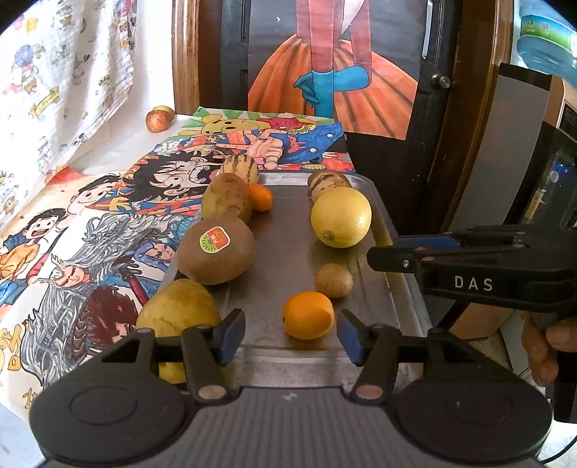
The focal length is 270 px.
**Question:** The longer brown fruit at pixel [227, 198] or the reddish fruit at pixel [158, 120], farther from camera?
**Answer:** the reddish fruit

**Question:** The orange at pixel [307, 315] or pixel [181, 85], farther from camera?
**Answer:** pixel [181, 85]

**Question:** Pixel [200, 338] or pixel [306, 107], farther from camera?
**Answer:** pixel [306, 107]

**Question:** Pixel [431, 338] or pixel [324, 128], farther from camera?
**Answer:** pixel [324, 128]

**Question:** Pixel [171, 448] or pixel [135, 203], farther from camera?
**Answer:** pixel [135, 203]

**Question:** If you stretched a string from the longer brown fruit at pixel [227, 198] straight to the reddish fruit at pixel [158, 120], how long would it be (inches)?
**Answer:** 18.3 inches

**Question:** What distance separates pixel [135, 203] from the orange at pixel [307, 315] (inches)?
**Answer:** 10.5 inches

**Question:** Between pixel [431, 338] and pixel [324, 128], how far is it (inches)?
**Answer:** 17.3 inches

